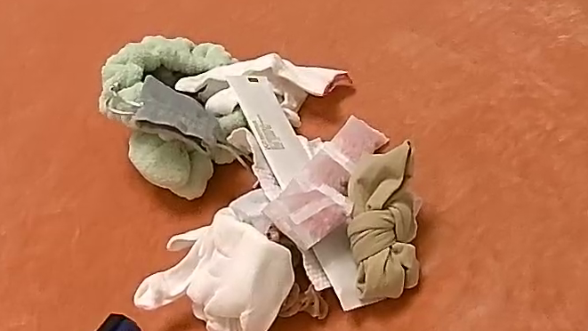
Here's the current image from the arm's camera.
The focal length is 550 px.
Input: To get the olive knotted cloth at column 382, row 230 onto the green scrunchie, is the required image direction down or up? Answer in JSON.
Output: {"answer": "up"}
Input: The white sock stays where it is. Does the green scrunchie need to move up or down in the image to get there? Answer in JSON.
Output: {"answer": "down"}
Input: To bring the white paper strip over to the white sock, does the robot need to move it down or up in the image? Answer in JSON.
Output: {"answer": "down"}
Input: Keeping the white paper strip where it is, which way must the green scrunchie be moved to reach it, right or left? Answer in JSON.
Output: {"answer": "right"}
Input: Toward which side of the frame must the white sock be moved to get to the olive knotted cloth at column 382, row 230? Say left or right. Answer in JSON.
Output: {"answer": "right"}
